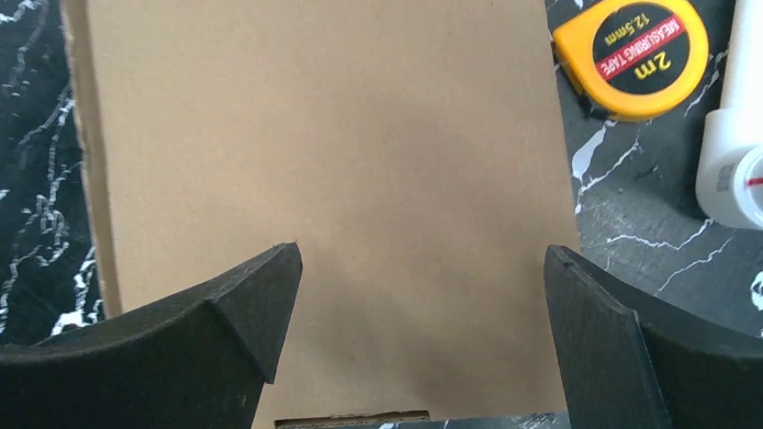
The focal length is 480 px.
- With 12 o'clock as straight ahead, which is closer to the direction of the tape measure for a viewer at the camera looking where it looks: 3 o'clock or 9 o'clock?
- 3 o'clock
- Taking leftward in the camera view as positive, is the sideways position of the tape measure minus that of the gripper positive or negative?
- negative
